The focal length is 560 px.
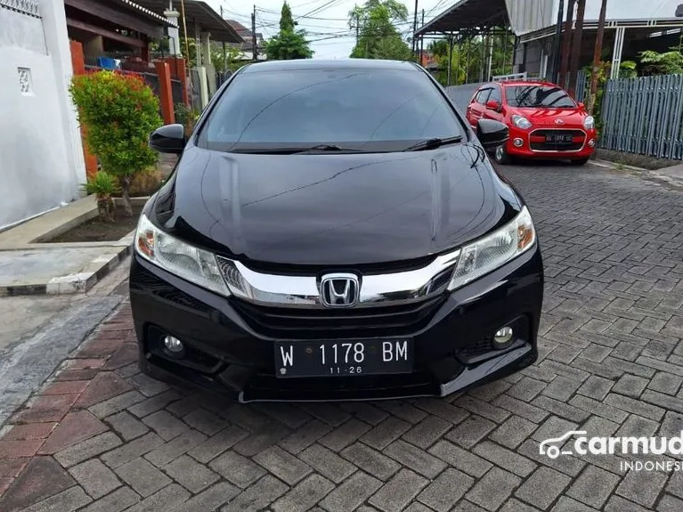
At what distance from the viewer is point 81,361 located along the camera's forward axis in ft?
9.94

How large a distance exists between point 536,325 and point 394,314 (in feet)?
2.22

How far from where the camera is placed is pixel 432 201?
2.32 metres

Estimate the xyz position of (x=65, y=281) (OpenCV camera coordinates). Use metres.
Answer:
(-2.02, 0.19, 4.07)

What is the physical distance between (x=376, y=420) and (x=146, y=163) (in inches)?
183

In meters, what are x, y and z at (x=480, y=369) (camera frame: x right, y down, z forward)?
(0.54, 0.44, 2.19)

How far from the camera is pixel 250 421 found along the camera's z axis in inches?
96.5

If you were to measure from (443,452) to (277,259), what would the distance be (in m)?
1.02

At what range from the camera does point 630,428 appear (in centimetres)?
238

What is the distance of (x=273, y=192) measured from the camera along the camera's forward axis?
2.38m

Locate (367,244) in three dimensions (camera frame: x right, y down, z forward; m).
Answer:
(0.09, -0.04, 2.06)

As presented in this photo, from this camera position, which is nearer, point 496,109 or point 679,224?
point 679,224

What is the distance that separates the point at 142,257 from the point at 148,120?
4.20 meters

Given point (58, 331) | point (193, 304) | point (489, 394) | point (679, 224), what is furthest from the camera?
point (679, 224)

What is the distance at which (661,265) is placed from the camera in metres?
4.46

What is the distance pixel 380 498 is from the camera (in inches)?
78.6

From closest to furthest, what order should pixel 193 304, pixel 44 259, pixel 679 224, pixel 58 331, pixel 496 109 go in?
pixel 193 304, pixel 58 331, pixel 44 259, pixel 679 224, pixel 496 109

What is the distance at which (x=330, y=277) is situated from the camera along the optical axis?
1984 millimetres

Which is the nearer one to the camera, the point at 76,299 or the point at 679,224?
the point at 76,299

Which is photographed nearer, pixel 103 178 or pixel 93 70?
pixel 103 178

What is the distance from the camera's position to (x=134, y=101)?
583 cm

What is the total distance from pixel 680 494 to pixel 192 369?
1.84 meters

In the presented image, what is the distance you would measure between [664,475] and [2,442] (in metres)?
2.66
